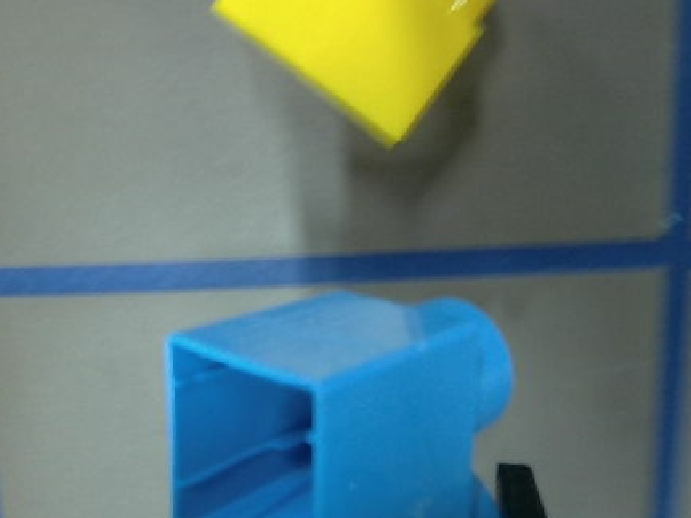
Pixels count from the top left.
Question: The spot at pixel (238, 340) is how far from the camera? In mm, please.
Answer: 128 mm

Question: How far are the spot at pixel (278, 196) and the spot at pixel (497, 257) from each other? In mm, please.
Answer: 73 mm

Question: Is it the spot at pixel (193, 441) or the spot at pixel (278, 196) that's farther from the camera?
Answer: the spot at pixel (278, 196)

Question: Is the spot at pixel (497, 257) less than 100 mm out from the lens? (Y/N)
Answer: N

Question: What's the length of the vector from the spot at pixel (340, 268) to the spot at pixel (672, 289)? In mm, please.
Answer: 108 mm

